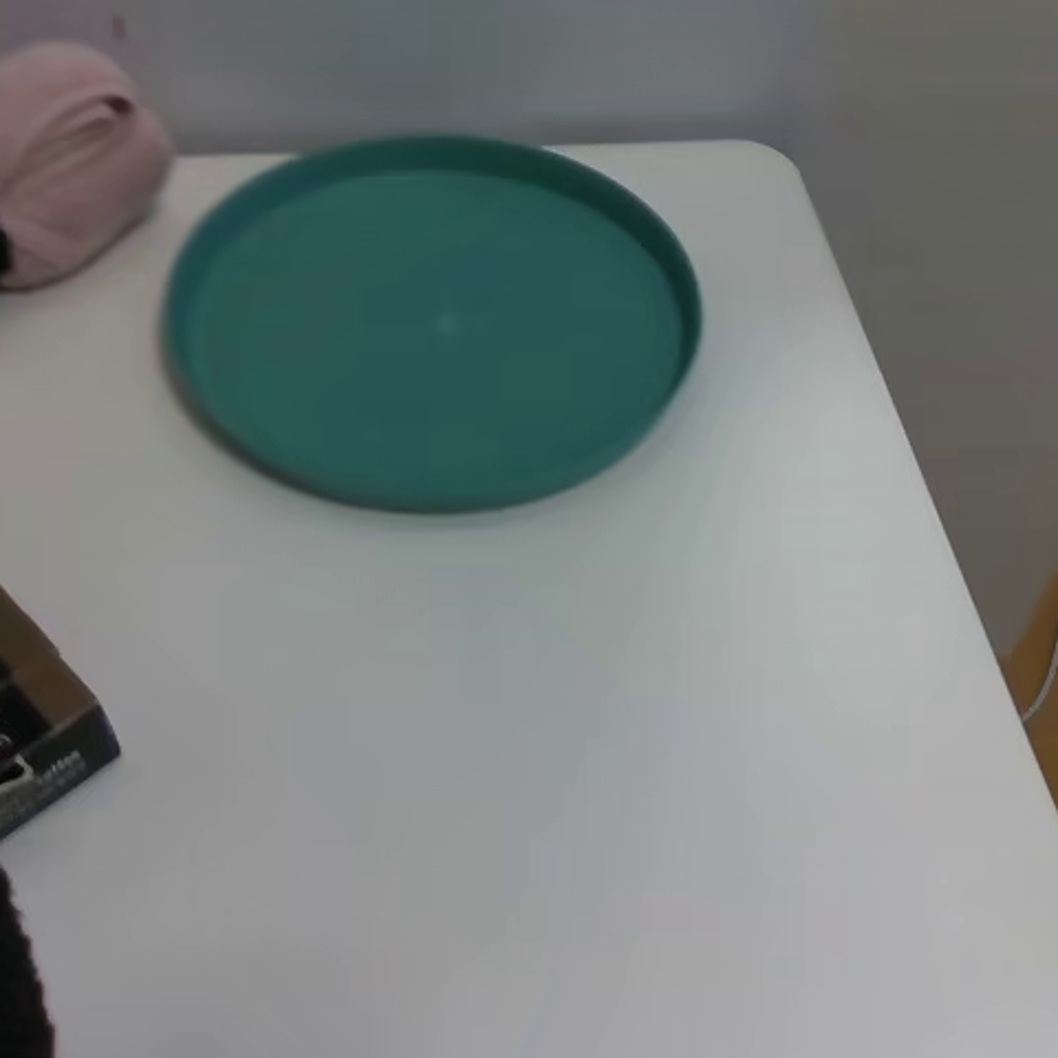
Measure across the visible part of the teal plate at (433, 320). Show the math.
True size ~ 19.7 cm
Opposite edges: (162, 326), (702, 326)
Size in pixels = 702 - 162 = 540 px
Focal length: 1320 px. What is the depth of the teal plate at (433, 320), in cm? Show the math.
Distance = focal length * true size / size in pixels = 1320 * 19.7 / 540 = 48.2 cm
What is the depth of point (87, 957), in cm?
34.8
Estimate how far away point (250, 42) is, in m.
0.548
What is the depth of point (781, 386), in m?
0.508
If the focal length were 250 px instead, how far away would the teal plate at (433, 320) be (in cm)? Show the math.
Distance = focal length * true size / size in pixels = 250 * 19.7 / 540 = 9.1 cm
